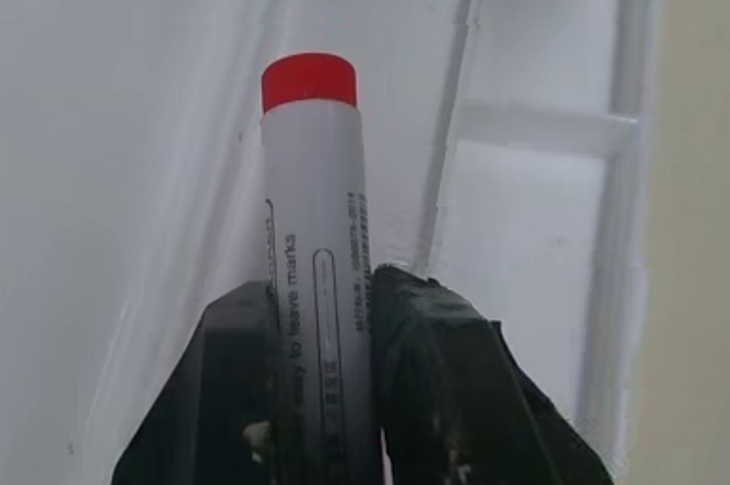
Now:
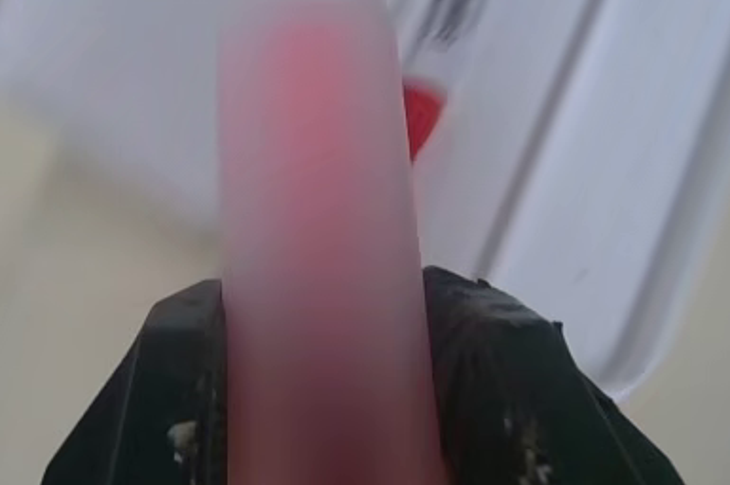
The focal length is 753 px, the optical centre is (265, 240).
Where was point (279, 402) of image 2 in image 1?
moved
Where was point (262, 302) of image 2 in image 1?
moved
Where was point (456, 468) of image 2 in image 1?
on the gripper
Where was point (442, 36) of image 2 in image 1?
hidden
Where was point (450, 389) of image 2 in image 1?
on the gripper
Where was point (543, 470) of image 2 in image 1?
on the gripper
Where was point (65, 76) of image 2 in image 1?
out of view
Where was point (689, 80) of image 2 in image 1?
[550, 365]
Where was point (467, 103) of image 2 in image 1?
hidden
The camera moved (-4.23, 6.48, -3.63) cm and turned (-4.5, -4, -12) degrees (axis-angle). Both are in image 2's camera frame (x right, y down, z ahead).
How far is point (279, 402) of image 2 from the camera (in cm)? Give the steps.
Match in image 1: it moved, so can't triangulate
Depth by eye ≈ 8.5 cm
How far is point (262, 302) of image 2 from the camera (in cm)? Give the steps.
Match in image 1: it moved, so can't triangulate
Depth by eye ≈ 8.9 cm
